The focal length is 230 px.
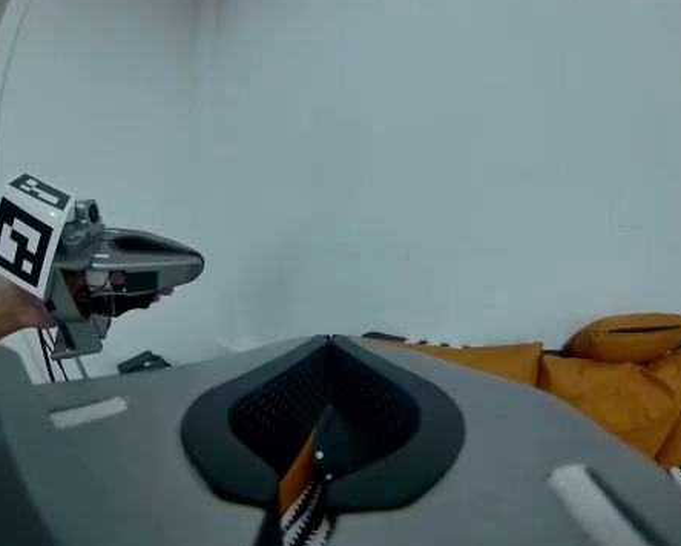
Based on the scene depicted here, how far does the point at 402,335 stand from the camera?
81.3 centimetres

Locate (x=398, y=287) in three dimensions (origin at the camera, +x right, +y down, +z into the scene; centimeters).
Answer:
(19.2, 5.1, 77.2)

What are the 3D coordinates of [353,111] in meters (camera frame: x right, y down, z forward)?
(0.046, -0.530, 0.647)

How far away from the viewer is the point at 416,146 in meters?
0.604

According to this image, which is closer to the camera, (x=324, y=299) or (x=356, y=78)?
(x=356, y=78)

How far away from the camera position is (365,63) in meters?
0.571

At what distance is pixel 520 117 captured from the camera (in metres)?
0.445

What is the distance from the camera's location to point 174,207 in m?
0.971

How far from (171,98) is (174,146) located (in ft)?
0.869

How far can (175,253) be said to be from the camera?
0.670 ft

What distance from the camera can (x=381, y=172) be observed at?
0.678m

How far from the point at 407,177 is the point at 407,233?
176 millimetres

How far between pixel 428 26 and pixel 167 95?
1232 mm

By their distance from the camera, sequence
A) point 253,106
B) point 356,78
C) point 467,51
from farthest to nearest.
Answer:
point 253,106
point 356,78
point 467,51

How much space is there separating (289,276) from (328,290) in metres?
0.199

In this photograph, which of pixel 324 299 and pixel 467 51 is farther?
pixel 324 299

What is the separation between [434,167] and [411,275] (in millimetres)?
341

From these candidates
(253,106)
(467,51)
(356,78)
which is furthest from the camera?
(253,106)

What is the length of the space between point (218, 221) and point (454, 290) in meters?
1.133

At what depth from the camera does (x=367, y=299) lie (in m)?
0.840

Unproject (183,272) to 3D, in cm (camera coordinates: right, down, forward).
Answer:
(-15.6, 0.4, 20.6)

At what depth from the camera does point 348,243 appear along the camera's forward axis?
807mm
